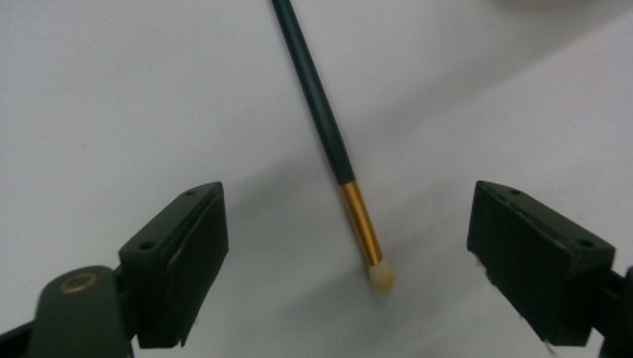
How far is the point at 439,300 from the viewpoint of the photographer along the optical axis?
147 millimetres

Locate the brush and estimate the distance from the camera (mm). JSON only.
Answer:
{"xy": [339, 157], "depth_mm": 127}

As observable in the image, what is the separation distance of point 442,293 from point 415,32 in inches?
4.47

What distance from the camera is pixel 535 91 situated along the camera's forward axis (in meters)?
0.137

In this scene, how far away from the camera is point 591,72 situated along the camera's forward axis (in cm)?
13.9

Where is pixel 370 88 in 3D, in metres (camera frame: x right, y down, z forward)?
(0.022, -0.036, 0.130)

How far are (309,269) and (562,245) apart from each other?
0.311 feet

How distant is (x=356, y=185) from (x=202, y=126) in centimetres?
6.5

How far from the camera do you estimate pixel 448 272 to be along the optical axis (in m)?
0.146

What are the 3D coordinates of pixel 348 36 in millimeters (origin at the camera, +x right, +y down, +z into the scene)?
(12, -56, 126)

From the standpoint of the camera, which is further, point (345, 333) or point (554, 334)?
point (345, 333)

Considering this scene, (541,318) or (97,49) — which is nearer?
(541,318)

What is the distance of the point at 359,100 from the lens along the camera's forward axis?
5.12 inches

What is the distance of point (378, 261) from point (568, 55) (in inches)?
4.69

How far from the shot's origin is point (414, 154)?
0.136 meters

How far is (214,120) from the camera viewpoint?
0.125 metres

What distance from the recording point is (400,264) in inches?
5.62

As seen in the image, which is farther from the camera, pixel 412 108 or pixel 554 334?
pixel 412 108
